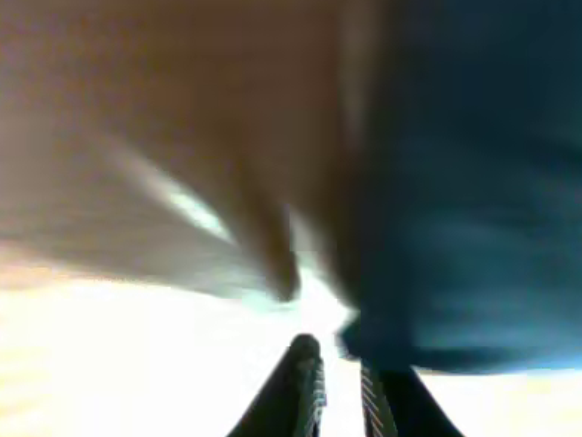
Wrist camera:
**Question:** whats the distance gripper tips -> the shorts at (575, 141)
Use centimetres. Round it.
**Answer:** It's 6 cm.

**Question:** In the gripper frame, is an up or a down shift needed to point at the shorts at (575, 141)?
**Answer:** The gripper should go up.

